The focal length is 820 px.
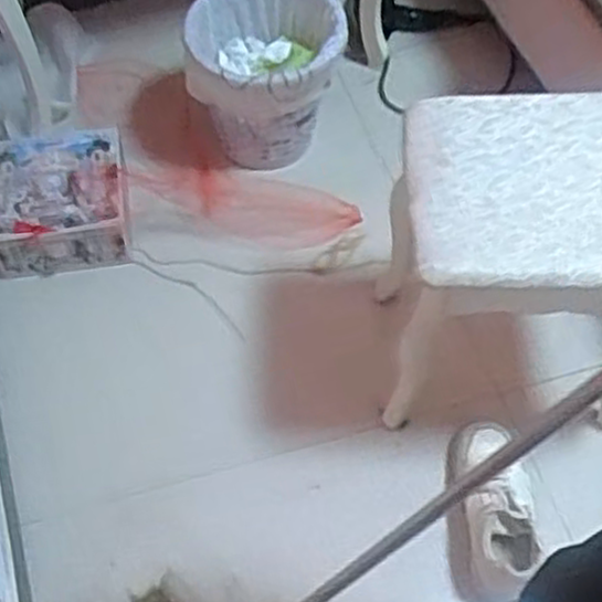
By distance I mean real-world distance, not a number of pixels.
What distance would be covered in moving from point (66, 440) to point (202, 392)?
0.260 metres

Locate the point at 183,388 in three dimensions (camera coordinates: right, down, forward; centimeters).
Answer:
(-21.2, 15.8, 146.6)

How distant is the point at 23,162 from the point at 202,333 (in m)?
0.460

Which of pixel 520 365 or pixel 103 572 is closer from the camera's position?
pixel 103 572

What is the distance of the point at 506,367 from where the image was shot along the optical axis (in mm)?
1372

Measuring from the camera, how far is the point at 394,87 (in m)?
1.791

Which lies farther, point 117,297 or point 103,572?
point 117,297

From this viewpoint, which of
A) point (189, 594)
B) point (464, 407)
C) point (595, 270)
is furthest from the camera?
point (464, 407)

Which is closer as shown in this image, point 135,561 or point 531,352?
point 135,561

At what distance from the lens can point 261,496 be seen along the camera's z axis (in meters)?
1.252

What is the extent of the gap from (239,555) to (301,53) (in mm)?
924

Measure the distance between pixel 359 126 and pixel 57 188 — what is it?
25.21 inches

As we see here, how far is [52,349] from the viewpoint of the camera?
1.475 meters

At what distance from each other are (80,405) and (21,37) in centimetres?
73.4

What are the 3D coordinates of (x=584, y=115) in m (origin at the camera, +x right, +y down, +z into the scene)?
(0.350, -0.229, 1.099)

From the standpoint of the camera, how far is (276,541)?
122.5 centimetres

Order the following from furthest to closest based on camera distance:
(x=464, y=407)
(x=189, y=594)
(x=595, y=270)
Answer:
(x=464, y=407), (x=189, y=594), (x=595, y=270)

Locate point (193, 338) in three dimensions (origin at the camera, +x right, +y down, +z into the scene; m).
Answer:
(-0.195, 0.068, 1.479)

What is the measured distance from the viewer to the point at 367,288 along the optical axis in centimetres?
149.7

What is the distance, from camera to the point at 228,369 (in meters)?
1.473

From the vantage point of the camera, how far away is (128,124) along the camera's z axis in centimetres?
182.7

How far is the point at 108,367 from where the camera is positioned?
4.814 feet

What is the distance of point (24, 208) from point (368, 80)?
77.2 cm
